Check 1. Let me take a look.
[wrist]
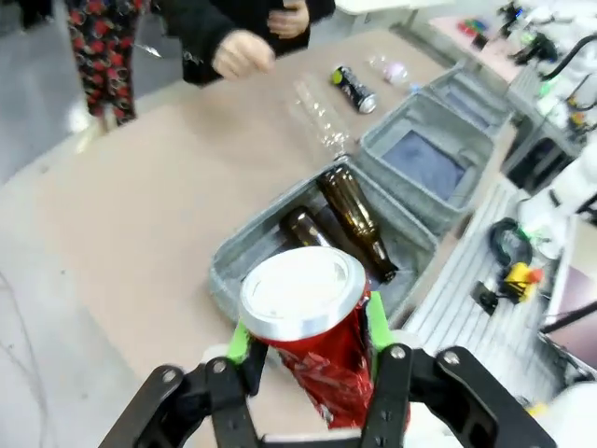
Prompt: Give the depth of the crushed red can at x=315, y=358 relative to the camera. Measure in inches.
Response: Around 4.9 in.

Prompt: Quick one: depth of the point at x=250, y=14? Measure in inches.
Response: Around 31.8 in.

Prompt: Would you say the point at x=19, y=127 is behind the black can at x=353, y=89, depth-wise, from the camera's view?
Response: Yep.

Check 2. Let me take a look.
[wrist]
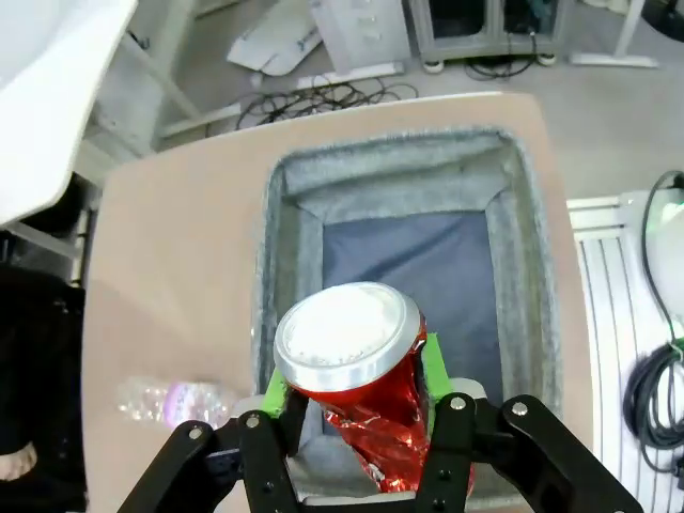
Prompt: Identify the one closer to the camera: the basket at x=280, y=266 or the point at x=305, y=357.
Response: The point at x=305, y=357.

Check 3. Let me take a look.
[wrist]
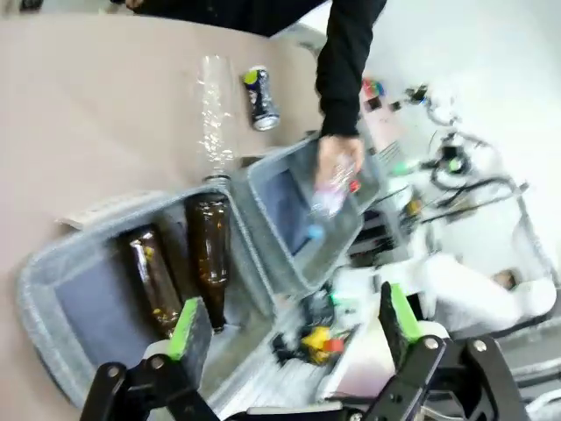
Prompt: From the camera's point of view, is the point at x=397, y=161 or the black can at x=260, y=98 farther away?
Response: The point at x=397, y=161.

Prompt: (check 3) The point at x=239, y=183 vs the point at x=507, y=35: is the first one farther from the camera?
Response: Nope.

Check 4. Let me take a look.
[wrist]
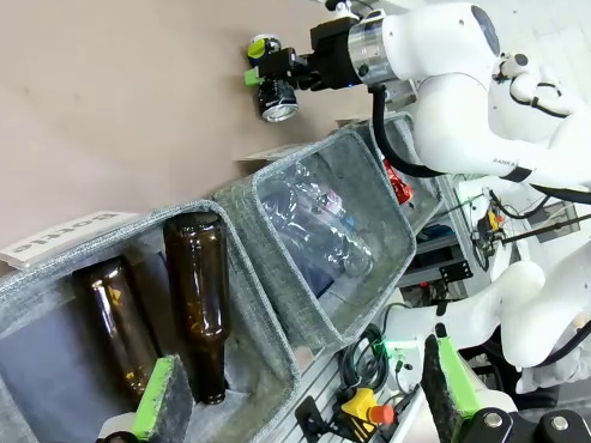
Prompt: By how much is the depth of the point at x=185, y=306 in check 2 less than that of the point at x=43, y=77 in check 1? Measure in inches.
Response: 45.8 in.

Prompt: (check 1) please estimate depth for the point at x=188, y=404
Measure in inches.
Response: Around 3.8 in.

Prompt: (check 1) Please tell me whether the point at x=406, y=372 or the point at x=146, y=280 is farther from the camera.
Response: The point at x=146, y=280.

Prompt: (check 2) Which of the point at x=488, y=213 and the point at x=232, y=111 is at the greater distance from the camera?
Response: The point at x=232, y=111.

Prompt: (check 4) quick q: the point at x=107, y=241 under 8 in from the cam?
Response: Nope.

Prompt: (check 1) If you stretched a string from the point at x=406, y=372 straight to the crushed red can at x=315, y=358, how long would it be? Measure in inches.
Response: Around 1.7 in.

